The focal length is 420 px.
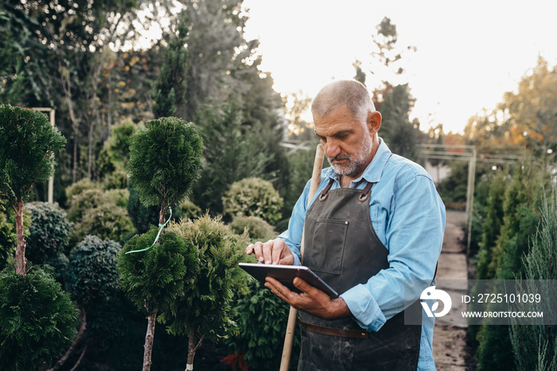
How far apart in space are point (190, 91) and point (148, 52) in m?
3.63

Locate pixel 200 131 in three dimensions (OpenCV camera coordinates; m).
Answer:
(-1.45, -1.00, 7.80)

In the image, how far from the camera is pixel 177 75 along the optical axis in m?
6.52

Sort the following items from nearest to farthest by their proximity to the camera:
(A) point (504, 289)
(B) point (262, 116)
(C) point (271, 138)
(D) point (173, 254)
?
(D) point (173, 254) → (A) point (504, 289) → (C) point (271, 138) → (B) point (262, 116)

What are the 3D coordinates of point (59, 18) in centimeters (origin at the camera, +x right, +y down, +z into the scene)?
(-628, -477, 1205)

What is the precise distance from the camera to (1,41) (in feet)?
32.5

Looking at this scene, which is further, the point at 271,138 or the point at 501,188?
the point at 271,138

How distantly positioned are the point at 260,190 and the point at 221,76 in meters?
6.46

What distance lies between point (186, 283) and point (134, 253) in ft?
1.74

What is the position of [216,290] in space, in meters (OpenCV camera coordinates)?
(-0.46, 0.79, 3.14)

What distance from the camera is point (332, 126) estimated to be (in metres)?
2.14

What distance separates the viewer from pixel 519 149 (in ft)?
47.0

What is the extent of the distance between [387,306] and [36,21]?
483 inches

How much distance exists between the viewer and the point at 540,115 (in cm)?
1433

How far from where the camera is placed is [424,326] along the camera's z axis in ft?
6.77

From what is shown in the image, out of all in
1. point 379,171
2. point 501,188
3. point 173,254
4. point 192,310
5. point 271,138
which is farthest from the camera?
point 271,138

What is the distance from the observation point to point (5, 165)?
2.61 meters

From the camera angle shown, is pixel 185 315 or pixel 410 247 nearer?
pixel 410 247

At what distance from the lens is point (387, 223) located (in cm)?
201

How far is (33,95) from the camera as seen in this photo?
11.4 m

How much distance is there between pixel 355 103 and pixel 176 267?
1510 mm

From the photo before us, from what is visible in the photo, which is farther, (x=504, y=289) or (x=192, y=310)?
(x=504, y=289)

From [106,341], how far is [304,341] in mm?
2749
